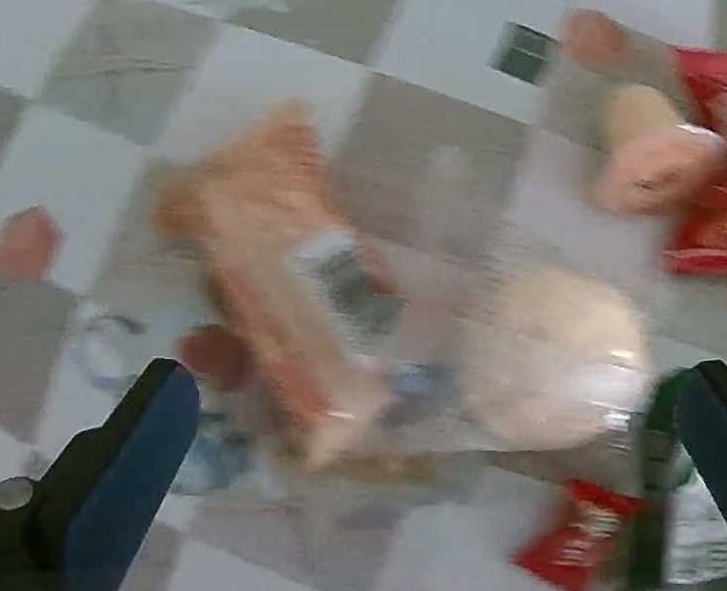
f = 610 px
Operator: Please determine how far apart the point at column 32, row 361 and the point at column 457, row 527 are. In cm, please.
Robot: 16 centimetres.
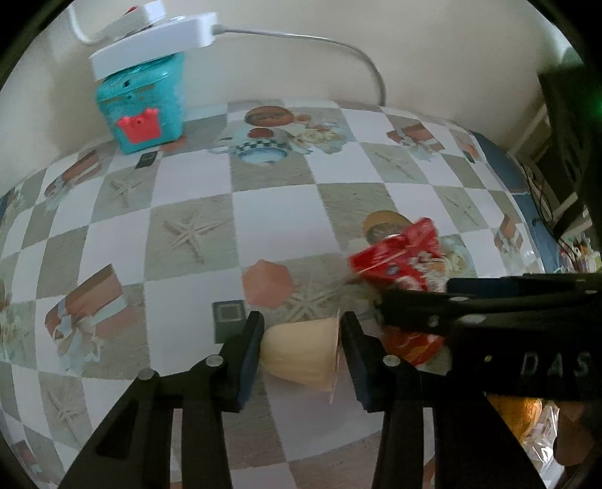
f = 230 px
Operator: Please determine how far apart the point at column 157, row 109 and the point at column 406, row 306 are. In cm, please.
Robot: 23 centimetres.
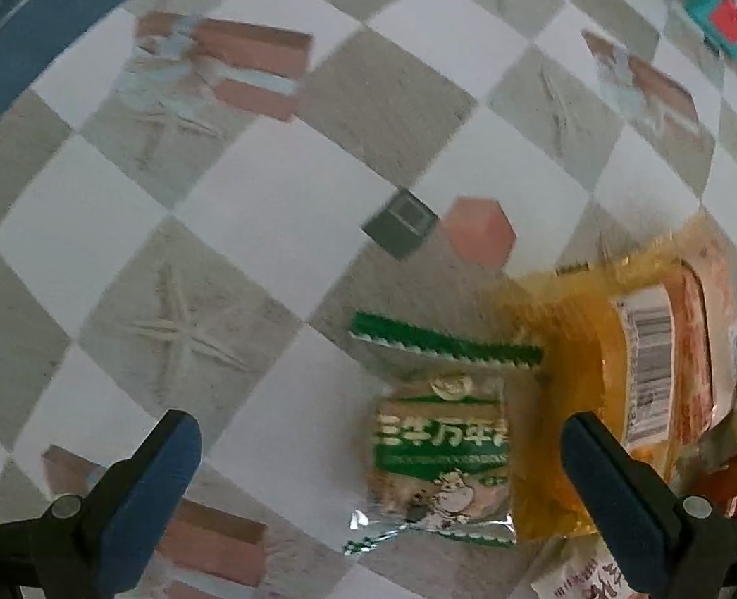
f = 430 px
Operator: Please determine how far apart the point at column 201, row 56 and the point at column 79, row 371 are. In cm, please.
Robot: 14 centimetres.
